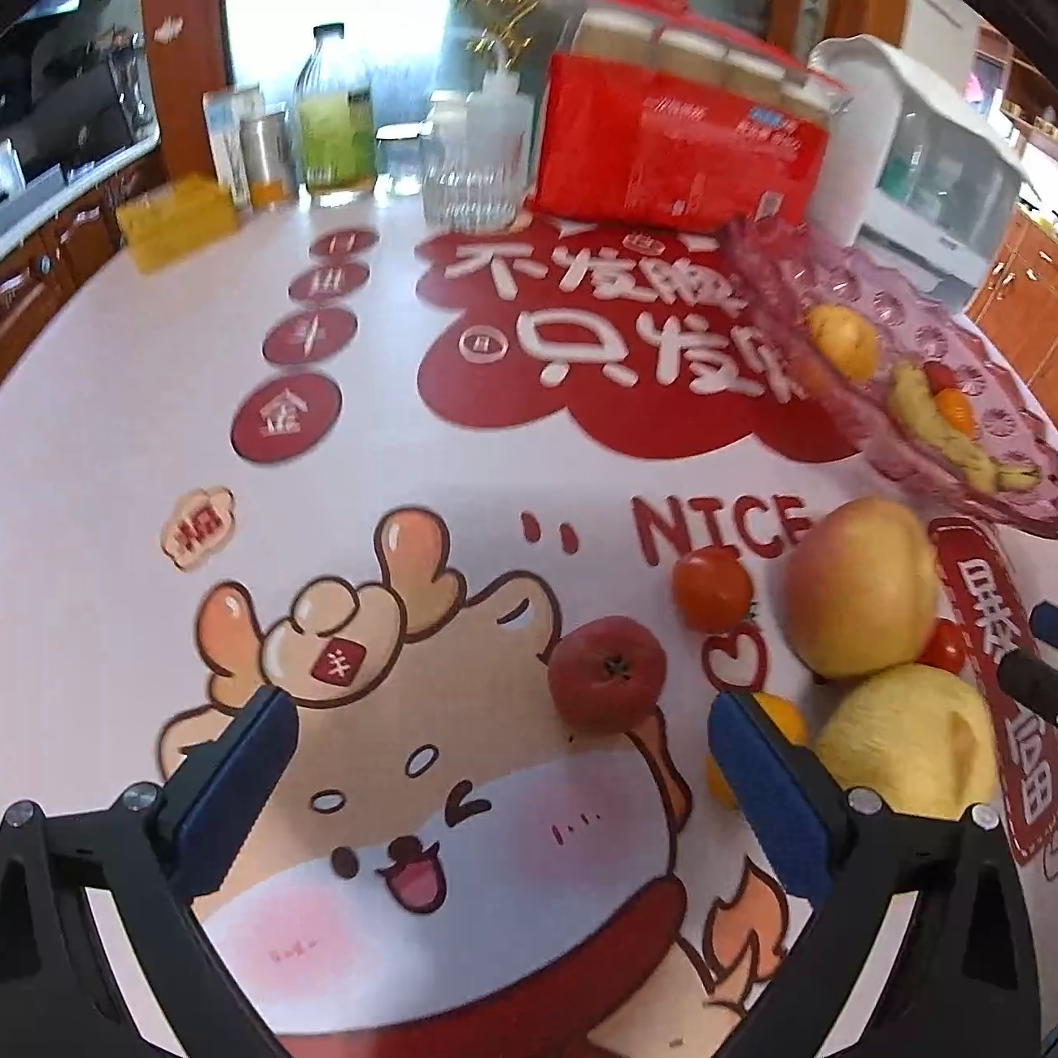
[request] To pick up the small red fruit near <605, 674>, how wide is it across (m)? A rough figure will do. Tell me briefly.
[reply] The small red fruit near <605, 674>: about 0.03 metres.
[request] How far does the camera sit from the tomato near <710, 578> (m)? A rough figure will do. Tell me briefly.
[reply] Estimated at 0.15 metres.
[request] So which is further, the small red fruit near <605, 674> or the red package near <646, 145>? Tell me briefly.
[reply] That would be the red package.
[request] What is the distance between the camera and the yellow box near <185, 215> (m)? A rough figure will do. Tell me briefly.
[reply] That's 0.30 metres.
